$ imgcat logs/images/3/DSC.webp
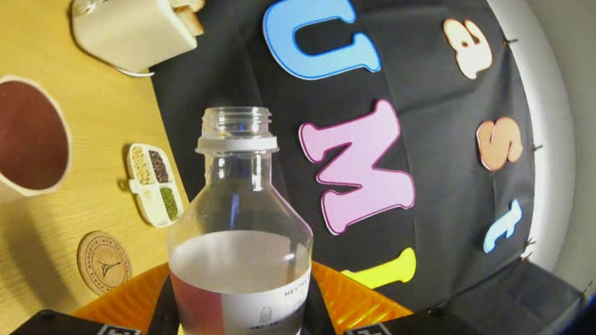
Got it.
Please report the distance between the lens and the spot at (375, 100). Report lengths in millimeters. The spot at (375, 100) sits about 763 millimetres away.
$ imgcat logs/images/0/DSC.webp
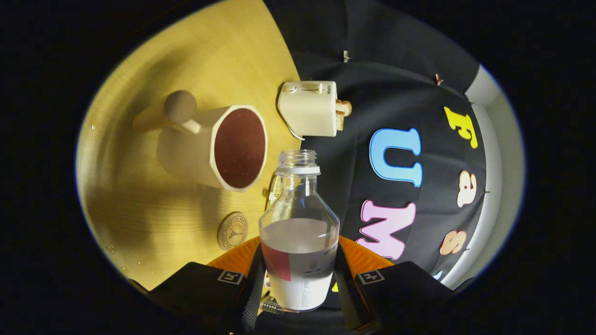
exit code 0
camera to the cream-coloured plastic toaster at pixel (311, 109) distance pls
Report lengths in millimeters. 376 millimetres or so.
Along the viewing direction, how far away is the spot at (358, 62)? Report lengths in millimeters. Maybe 767 millimetres.
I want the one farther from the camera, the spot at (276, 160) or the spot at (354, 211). The spot at (354, 211) is deeper.
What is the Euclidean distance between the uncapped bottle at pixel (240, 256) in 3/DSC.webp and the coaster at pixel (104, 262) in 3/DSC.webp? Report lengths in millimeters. The distance is about 245 millimetres.
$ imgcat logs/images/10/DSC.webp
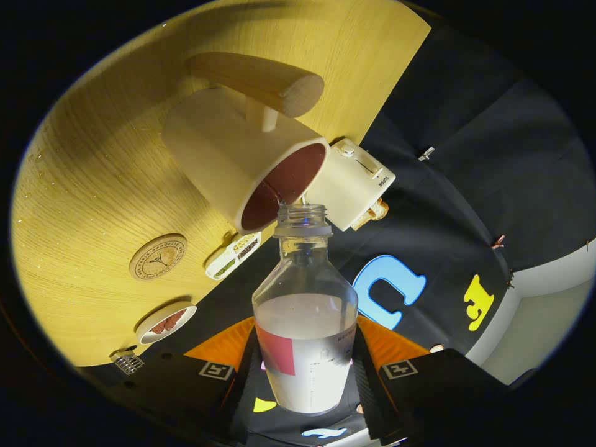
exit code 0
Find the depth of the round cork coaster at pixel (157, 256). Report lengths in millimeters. It's about 189 millimetres away.
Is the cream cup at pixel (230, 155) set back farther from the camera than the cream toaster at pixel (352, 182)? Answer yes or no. No.
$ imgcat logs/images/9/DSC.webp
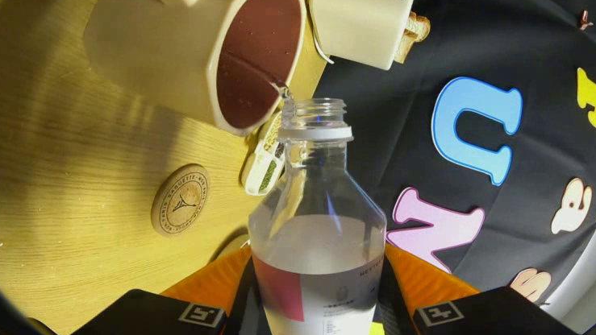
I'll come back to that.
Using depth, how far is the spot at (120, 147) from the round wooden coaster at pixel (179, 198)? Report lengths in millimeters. Roughly 93 millimetres in a straight line.
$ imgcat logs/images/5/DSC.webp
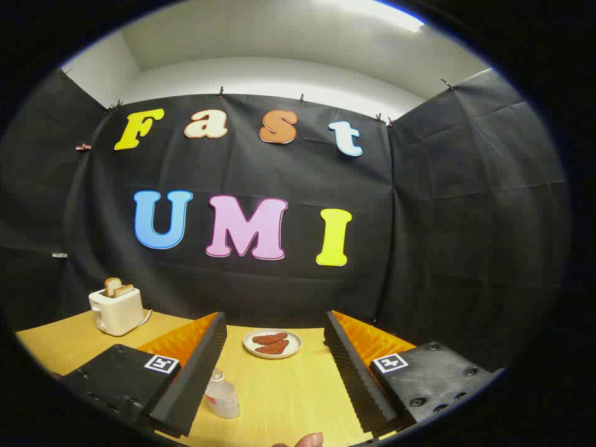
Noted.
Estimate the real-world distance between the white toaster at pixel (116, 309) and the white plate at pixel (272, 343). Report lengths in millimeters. Somewhere around 553 millimetres.
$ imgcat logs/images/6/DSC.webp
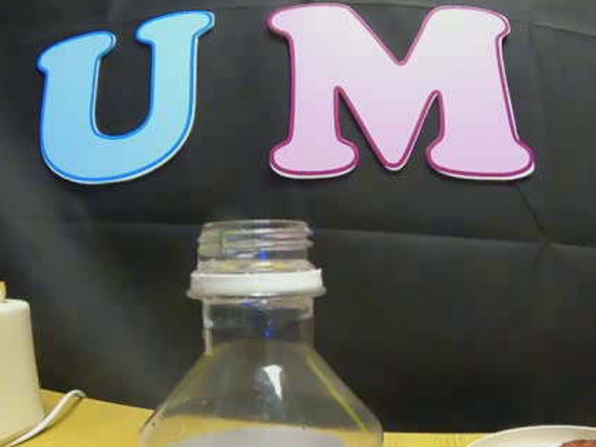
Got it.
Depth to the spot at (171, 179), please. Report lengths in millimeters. Maybe 633 millimetres.
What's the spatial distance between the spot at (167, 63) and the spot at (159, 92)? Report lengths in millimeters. Close to 58 millimetres.
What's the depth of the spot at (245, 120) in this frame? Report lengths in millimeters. Roughly 624 millimetres from the viewpoint.
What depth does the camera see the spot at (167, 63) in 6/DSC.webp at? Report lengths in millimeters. Roughly 655 millimetres from the viewpoint.
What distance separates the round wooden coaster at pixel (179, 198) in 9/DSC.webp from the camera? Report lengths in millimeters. Depth: 230 millimetres.
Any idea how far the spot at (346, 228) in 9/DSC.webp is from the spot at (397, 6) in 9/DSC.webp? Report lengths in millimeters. Around 365 millimetres, point to point.
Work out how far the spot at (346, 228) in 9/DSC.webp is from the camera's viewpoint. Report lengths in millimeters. It's 96 millimetres away.
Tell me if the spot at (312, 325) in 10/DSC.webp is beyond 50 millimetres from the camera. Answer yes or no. Yes.
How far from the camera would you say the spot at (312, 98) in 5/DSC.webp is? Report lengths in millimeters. About 1123 millimetres.
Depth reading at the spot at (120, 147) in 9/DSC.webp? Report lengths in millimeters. It's about 151 millimetres away.
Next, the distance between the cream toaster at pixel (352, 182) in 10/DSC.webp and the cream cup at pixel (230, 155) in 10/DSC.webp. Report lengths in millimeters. Roughly 348 millimetres.
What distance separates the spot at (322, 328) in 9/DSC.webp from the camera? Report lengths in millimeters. The depth is 102 millimetres.
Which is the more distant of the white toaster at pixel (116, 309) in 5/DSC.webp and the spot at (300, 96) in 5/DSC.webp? The spot at (300, 96) in 5/DSC.webp is farther.
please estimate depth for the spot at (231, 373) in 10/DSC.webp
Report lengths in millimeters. The camera is 60 millimetres from the spot at (231, 373) in 10/DSC.webp.
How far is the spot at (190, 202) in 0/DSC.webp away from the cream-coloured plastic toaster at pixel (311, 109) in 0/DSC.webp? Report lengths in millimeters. I get 356 millimetres.
